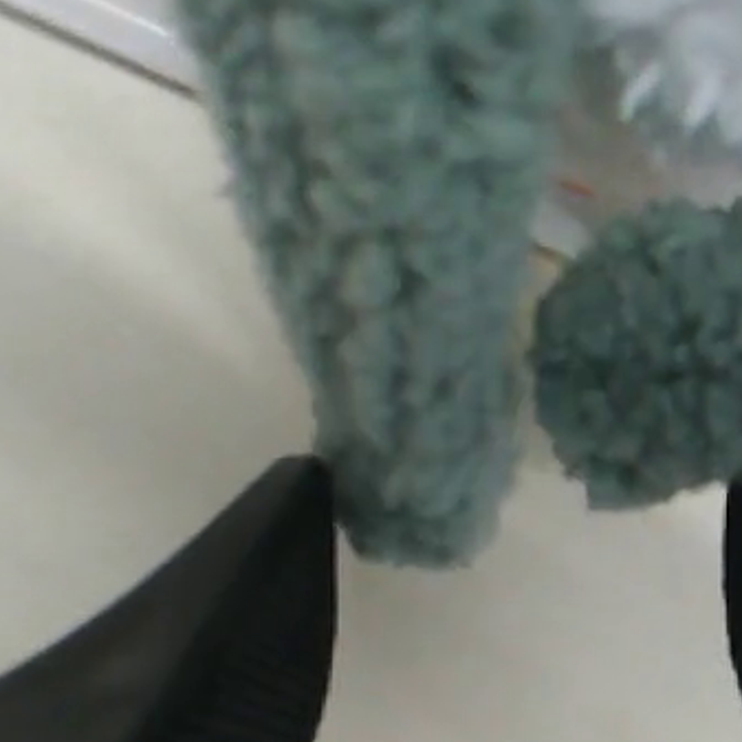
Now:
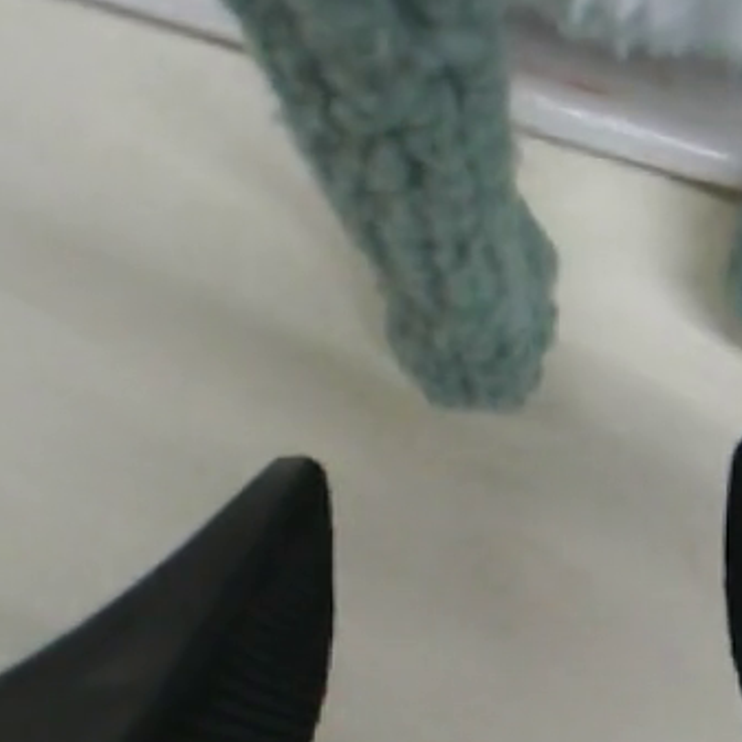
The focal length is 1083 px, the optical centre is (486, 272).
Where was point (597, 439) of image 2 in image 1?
[530, 593]
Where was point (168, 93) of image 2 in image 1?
[77, 122]
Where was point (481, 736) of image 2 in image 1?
out of view
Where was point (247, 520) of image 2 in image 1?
on the gripper
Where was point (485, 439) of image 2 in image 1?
[400, 580]
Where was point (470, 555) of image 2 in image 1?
[362, 720]
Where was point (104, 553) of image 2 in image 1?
out of view
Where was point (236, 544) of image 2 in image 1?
on the gripper
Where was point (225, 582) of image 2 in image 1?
on the gripper
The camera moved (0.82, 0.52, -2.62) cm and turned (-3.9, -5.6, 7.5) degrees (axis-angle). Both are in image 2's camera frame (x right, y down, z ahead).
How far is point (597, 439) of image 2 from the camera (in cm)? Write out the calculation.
Match in image 1: (530, 593)
Lens distortion: small
Without the rotation = (530, 593) rotated by (3.9, 5.6, -7.5) degrees = (671, 502)
Disparity in x = 671 − 597 = 74 px
Pixels from centre = 671 − 486 = 185 px
Depth = (focal length × move right − pixels from centre × move ahead) / disparity = (1083 × 0.82 − 185 × (-2.62)) / 74 = (888.06 − (-484.7)) / 74 = 1372.76 / 74 = 18.6 cm
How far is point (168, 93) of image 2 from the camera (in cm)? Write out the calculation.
Match in image 1: (77, 122)
Lens distortion: small
Without the rotation = (77, 122) rotated by (3.9, 5.6, -7.5) degrees = (170, 99)
Disparity in y = 99 − 93 = 6 px, too small to triangulate
Depth by eye ≈ 17.0 cm
